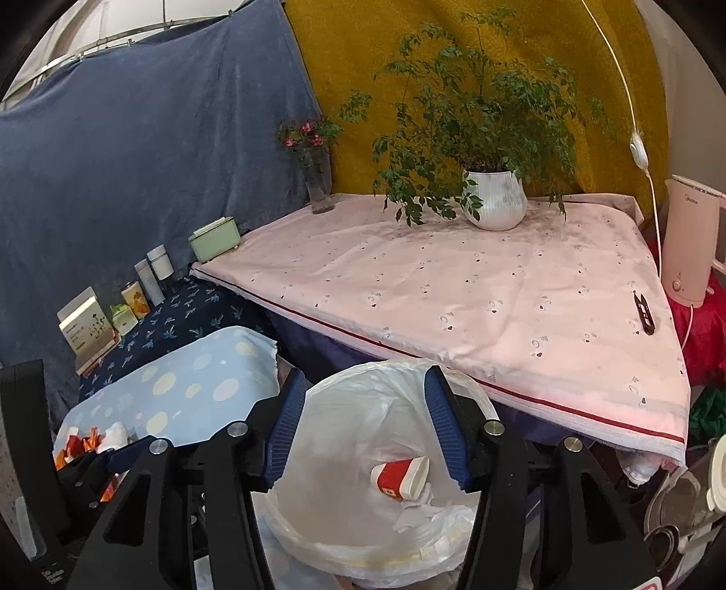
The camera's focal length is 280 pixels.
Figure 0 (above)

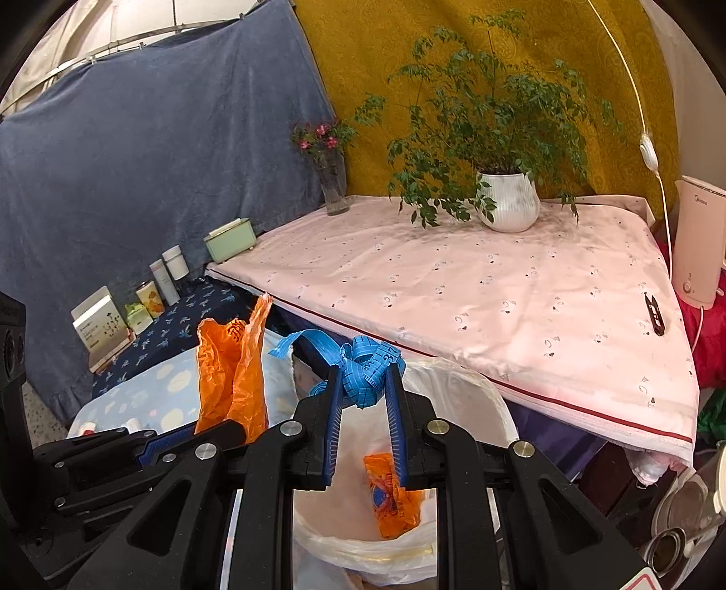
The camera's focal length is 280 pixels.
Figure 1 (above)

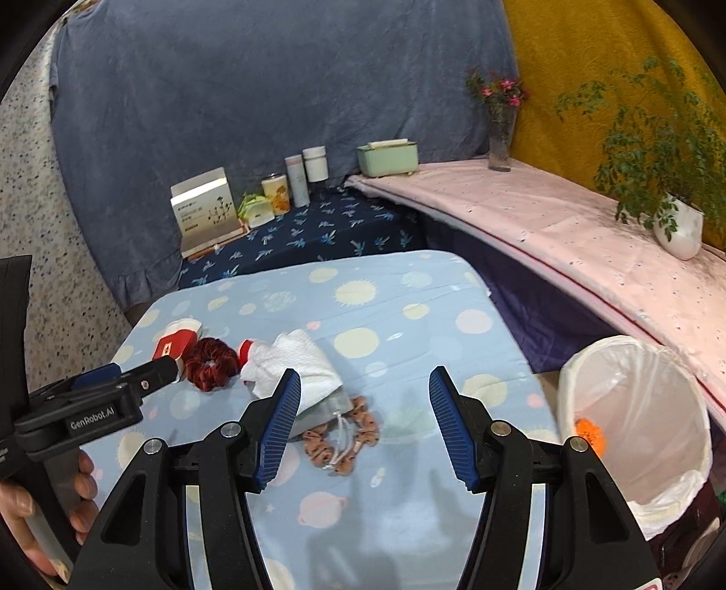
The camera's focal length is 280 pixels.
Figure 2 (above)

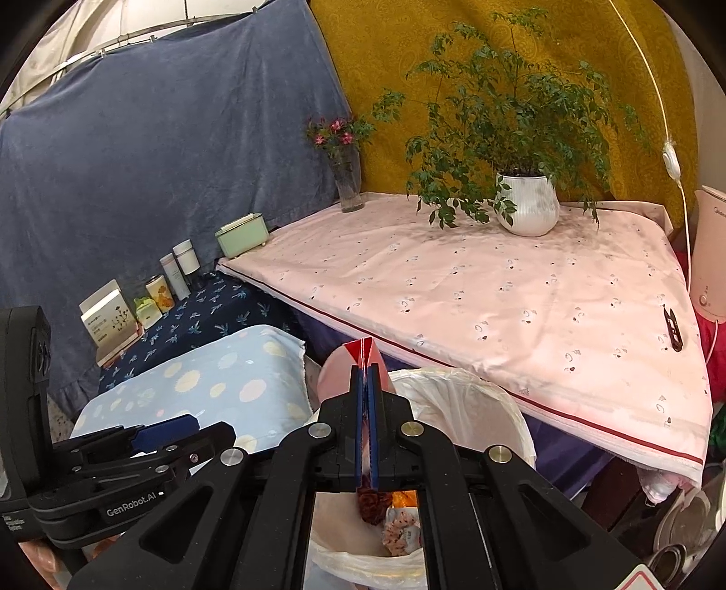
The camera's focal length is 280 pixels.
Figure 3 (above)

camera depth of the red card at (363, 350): 14.4 centimetres
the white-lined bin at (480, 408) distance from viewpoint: 29.6 centimetres
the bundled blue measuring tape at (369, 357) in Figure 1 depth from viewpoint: 13.2 centimetres
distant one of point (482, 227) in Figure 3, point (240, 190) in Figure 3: point (240, 190) in Figure 3
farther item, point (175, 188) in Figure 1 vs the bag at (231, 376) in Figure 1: point (175, 188) in Figure 1
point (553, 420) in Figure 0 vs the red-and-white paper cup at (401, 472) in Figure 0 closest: point (553, 420) in Figure 0
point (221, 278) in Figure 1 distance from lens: 88.2 centimetres
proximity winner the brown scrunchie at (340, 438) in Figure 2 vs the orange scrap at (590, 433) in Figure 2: the brown scrunchie
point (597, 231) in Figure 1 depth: 47.1 centimetres
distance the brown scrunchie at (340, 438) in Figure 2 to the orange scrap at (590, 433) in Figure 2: 37.6 centimetres
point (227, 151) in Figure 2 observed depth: 76.9 centimetres
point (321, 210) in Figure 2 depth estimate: 89.2 centimetres
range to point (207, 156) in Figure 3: 86.9 centimetres
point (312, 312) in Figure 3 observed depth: 51.9 centimetres
